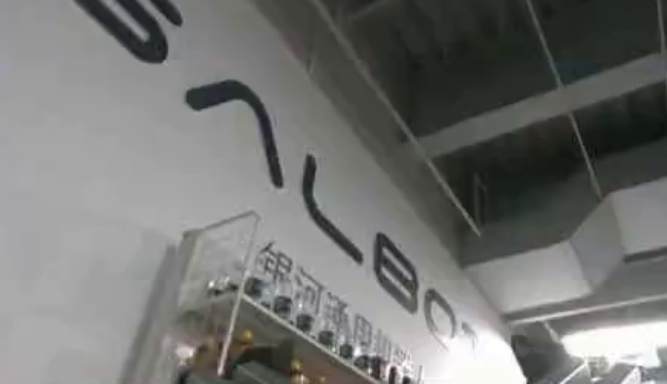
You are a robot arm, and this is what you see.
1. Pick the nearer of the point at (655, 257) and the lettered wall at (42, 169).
The lettered wall at (42, 169)
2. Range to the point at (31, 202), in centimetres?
97.6 cm
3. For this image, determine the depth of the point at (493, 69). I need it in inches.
86.8 in
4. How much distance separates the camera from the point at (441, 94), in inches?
91.0 in
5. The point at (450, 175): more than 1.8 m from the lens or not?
Yes
